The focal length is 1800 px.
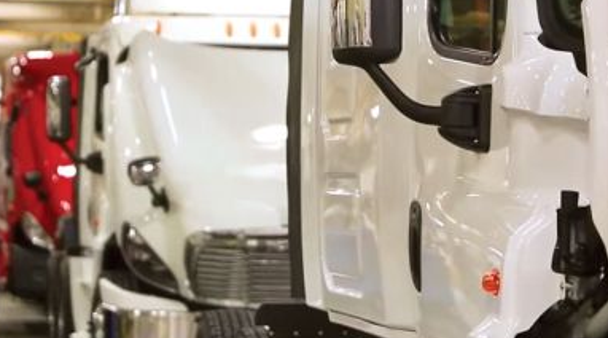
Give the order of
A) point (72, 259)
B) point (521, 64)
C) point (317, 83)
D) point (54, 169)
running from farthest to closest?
1. point (54, 169)
2. point (72, 259)
3. point (317, 83)
4. point (521, 64)

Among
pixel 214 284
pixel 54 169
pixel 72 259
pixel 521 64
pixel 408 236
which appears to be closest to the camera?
pixel 521 64

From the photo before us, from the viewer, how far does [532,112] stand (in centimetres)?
442

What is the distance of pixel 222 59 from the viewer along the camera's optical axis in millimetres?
10785

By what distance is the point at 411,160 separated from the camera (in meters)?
5.36

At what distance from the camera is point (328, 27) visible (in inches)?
245

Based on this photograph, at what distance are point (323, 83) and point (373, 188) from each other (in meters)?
0.69

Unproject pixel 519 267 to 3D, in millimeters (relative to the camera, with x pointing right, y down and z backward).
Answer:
(520, 236, -4338)

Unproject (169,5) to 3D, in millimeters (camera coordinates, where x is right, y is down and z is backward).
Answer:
(-815, -989, -10967)

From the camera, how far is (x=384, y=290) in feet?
18.6

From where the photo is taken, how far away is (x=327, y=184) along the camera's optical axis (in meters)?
6.33

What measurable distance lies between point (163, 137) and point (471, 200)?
19.3ft

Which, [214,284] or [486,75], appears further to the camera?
[214,284]

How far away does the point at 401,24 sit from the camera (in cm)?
490

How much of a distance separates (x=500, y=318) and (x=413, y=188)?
0.99 meters

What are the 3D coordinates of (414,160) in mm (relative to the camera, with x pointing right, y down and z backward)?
(327, -26, -5329)

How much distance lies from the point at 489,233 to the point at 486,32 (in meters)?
0.59

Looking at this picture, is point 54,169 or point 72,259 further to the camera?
point 54,169

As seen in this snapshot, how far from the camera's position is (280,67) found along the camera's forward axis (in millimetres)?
10795

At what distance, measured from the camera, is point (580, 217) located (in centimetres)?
410

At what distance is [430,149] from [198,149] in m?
5.42

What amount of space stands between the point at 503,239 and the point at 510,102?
1.13 ft

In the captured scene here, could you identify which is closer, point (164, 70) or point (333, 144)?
point (333, 144)
